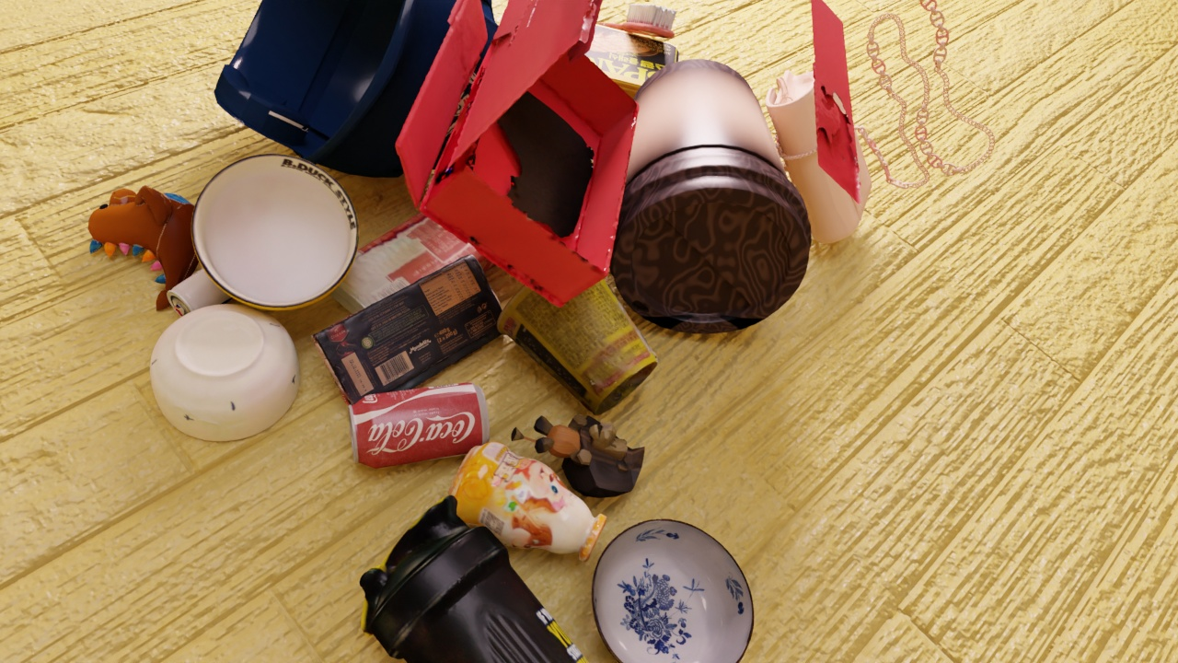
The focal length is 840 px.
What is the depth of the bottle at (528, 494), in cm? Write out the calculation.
Edge pixels: (458, 471), (597, 540)
True size ≈ 11.0 cm
Apparent size = √((597 - 458)² + (540 - 471)²) = 155 px
Depth = focal length × true size / apparent size = 840 × 11.0 / 155 = 59.6 cm
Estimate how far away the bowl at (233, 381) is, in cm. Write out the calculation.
Edge pixels: (149, 372), (299, 372)
True size ≈ 11.1 cm
Apparent size = 299 - 149 = 150 px
Depth = focal length × true size / apparent size = 840 × 11.1 / 150 = 62.2 cm
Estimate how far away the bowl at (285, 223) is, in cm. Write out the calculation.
Edge pixels: (192, 230), (358, 231)
True size ≈ 12.8 cm
Apparent size = √((358 - 192)² + (231 - 230)²) = 166 px
Depth = focal length × true size / apparent size = 840 × 12.8 / 166 = 64.8 cm
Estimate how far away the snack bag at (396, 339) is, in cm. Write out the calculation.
Edge pixels: (333, 375), (495, 293)
True size ≈ 14.4 cm
Apparent size = √((495 - 333)² + (375 - 293)²) = 182 px
Depth = focal length × true size / apparent size = 840 × 14.4 / 182 = 66.5 cm
